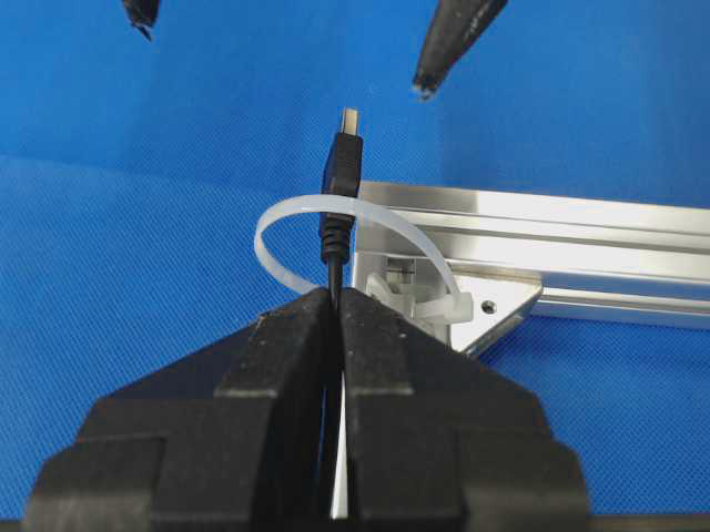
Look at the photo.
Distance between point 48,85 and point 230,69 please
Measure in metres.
0.068 m.
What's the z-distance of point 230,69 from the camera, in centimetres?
27.8 cm.
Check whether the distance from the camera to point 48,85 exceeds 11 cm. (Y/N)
Y.
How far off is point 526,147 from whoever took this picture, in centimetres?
26.0 cm.
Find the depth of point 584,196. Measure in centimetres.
25.0 cm.
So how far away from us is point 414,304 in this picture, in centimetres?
19.5 cm.
